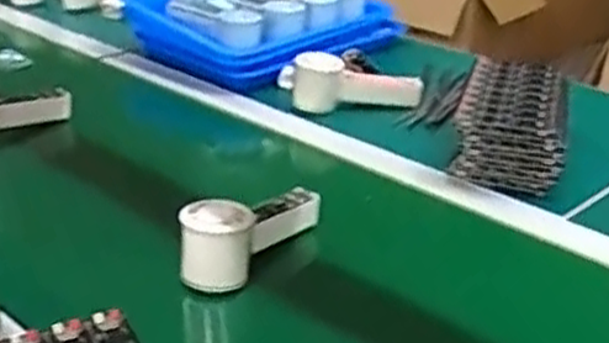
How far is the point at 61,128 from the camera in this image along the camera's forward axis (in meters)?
1.081

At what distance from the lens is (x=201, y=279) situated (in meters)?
0.737

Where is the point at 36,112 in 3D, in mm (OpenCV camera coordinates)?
(-313, -68, 1047)

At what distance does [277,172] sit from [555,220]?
0.400m

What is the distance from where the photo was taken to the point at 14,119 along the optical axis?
1046mm

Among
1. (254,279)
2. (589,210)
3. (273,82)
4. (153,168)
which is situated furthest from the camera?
(273,82)

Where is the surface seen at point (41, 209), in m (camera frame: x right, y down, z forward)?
(-0.327, 0.047, 1.115)

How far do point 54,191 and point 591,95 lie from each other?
0.656 m

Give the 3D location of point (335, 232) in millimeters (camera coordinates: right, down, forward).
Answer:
(34, 66, 980)

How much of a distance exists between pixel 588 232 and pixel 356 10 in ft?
1.998

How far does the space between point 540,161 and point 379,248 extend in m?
0.201

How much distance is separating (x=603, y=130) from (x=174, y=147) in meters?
0.505

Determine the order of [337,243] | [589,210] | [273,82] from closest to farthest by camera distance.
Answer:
1. [589,210]
2. [337,243]
3. [273,82]

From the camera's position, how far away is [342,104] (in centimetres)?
109.8

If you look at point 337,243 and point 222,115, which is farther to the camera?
point 222,115

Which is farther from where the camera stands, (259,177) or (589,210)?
(259,177)

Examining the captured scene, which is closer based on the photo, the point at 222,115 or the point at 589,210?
the point at 589,210

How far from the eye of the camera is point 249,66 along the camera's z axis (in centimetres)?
120.8

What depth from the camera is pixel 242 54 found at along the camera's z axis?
1.253 m

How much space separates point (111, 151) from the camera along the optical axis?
1.098 meters

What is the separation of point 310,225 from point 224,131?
1.129 feet

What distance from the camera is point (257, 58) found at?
1.207 metres

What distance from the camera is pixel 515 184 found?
90.3 centimetres
